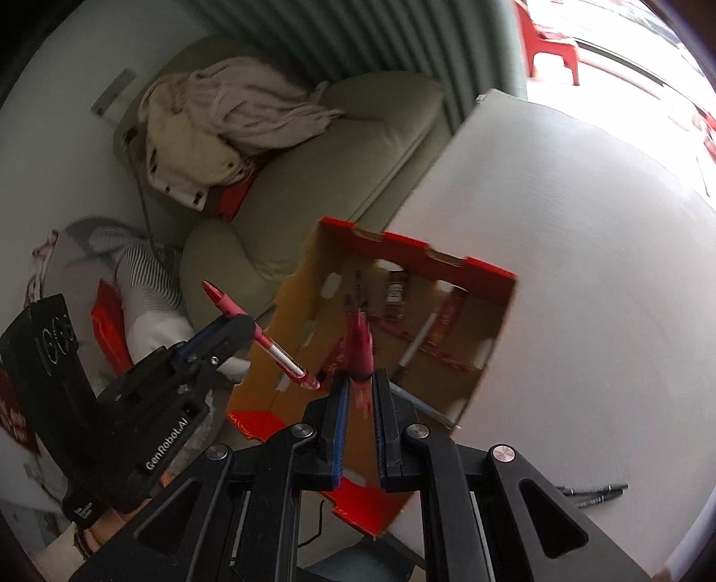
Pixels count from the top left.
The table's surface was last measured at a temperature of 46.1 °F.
1. Would you say point (168, 103) is behind the spot at pixel (418, 343), depth-wise, from the camera's view? (Y/N)
Y.
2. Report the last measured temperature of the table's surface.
46.1 °F
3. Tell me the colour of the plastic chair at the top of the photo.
red
4. Point (298, 360) vs the open cardboard box at pixel (448, 262): how much deeper into the scene is the first?
Roughly 12.5 centimetres farther from the camera.
5. Distance of point (129, 305) from camera < 90 centimetres? (Y/N)
Y.
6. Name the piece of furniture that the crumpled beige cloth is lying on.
the green sofa
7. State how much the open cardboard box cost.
The photo can't show what the box cost.
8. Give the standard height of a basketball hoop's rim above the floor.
10 feet (about 3.05 m)
